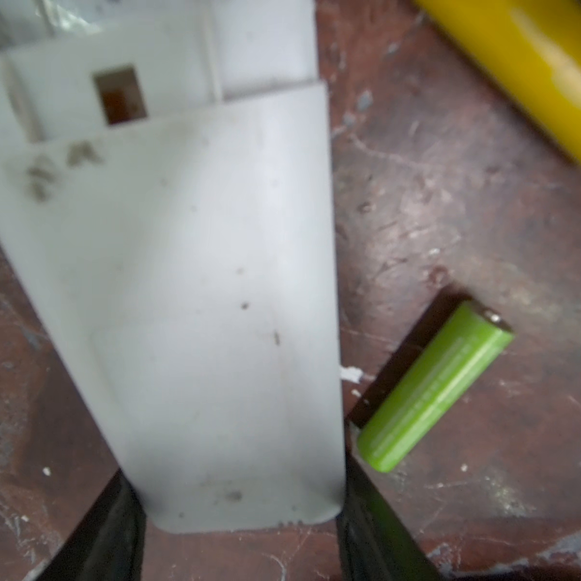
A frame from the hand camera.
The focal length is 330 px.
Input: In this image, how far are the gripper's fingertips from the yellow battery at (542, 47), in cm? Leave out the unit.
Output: 10.4
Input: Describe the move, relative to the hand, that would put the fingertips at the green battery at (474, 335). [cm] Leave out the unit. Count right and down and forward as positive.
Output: +4.5, -5.2, -1.0
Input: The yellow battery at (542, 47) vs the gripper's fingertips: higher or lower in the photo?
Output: higher
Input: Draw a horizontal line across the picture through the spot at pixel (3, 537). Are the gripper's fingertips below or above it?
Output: above
